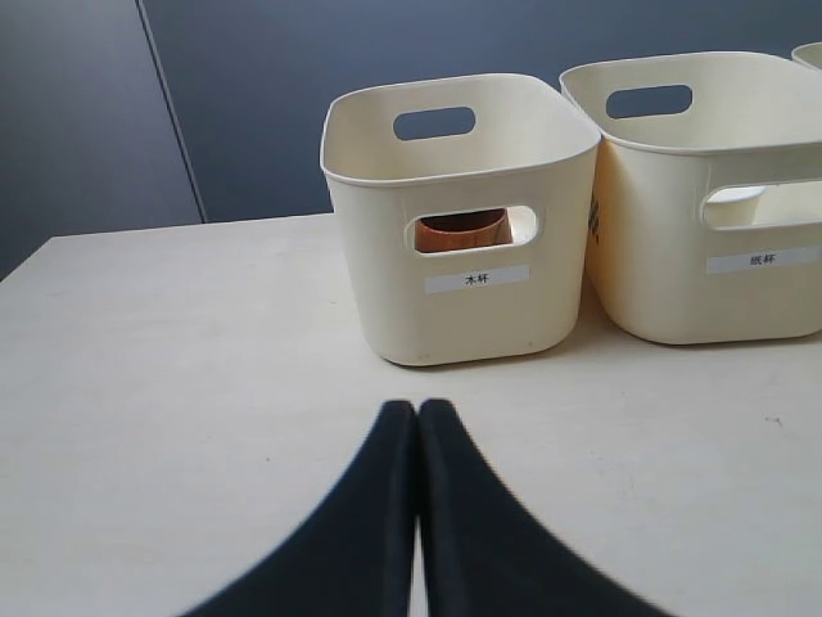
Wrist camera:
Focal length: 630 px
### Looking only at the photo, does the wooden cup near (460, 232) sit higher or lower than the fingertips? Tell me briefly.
The wooden cup near (460, 232) is higher in the photo.

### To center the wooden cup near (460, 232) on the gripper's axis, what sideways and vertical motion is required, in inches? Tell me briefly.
Move 1.6 inches right and 2.8 inches down.

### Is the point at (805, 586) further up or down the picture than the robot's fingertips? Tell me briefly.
In the picture, the point at (805, 586) appears further down.

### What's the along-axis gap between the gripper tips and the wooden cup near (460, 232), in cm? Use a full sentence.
Along the gripper's pointing direction, the wooden cup near (460, 232) lies ahead of the fingertips by 38.8 centimetres.

